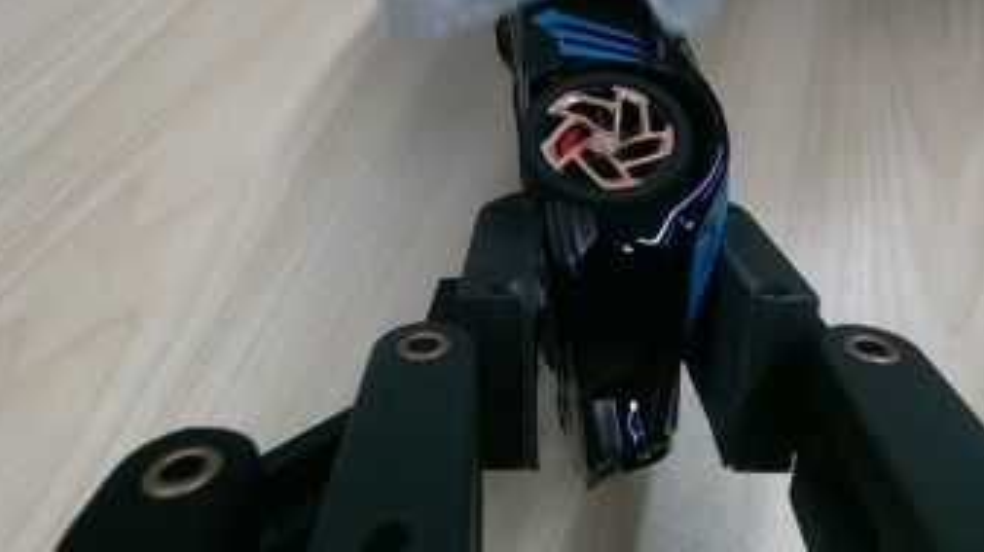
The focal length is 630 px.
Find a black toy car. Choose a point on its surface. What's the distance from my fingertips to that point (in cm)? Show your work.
Where the fingertips would meet: pixel (609, 238), depth: about 11.2 cm
Black toy car: pixel (623, 135), depth: about 8.4 cm
Ahead = object depth - fingertip depth = 8.4 - 11.2 = -2.8 cm
Right of the fingertips: about -0.1 cm
Down from the fingertips: about -1.5 cm
Straight-line distance = sqrt(ahead^2 + right^2 + down^2) = sqrt((-2.8)^2 + (-0.1)^2 + (-1.5)^2) = 3.2 cm
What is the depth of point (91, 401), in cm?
12.4
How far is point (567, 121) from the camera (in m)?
0.083
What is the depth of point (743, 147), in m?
0.162
